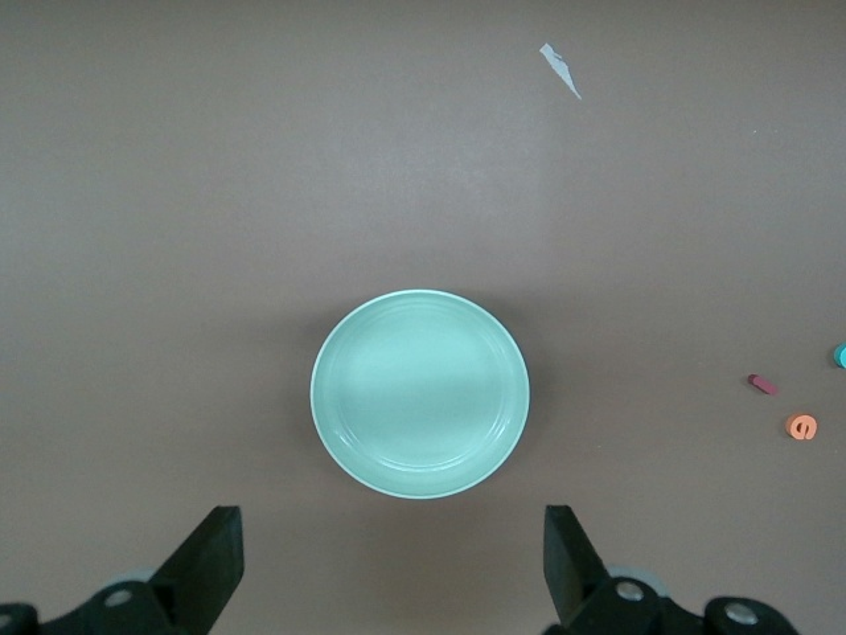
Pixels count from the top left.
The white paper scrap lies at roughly 43.8 centimeters from the camera.
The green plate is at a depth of 48.1 centimeters.
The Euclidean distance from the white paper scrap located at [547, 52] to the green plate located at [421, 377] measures 30.7 centimeters.
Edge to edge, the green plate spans 19.6 centimeters.
